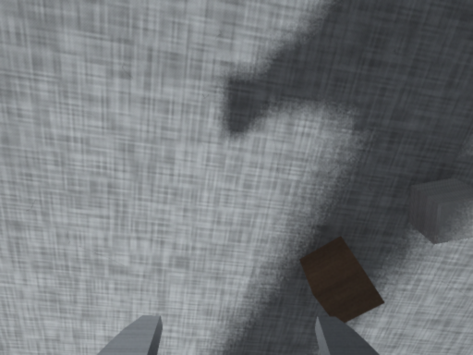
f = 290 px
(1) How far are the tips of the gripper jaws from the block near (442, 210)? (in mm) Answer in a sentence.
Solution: The block near (442, 210) lies roughly 155 mm from the fingertips.
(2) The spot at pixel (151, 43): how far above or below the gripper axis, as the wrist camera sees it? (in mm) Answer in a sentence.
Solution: To line the gripper up with the spot at pixel (151, 43) in its own frame, it must move 104 mm up.
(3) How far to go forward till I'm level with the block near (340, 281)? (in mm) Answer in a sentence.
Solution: To be level with the block near (340, 281), the gripper must still advance 63 mm.
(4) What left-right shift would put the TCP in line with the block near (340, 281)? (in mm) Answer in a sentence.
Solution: The TCP must translate sideways to align with the block near (340, 281), by 71 mm to the right.
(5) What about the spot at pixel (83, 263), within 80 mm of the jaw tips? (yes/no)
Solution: No.
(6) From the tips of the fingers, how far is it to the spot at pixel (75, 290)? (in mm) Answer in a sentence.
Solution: The distance from the fingertips to the spot at pixel (75, 290) is 182 mm.
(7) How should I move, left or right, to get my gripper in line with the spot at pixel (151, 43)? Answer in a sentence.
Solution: Relative to my fingers, the spot at pixel (151, 43) is on my left.
